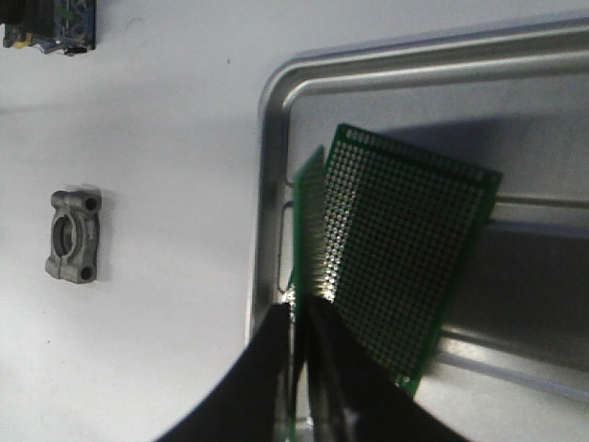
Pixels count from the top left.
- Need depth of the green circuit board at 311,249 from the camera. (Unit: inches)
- 4.9 in.
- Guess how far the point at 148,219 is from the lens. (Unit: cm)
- 24.4 cm.
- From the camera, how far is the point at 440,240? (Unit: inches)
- 5.8 in.
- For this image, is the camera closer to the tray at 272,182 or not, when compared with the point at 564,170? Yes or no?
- No.
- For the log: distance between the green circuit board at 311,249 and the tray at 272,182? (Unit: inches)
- 2.6 in.
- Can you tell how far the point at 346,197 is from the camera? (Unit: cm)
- 16.7 cm.
